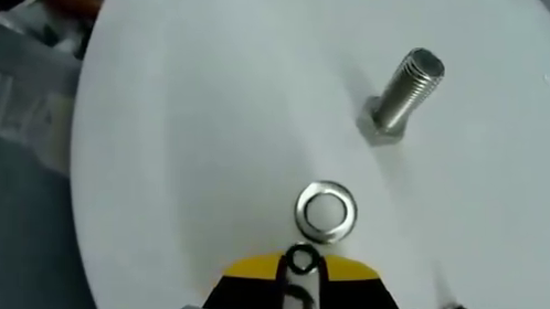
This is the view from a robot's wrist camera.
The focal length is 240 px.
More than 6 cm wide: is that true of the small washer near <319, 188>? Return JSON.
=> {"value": false}
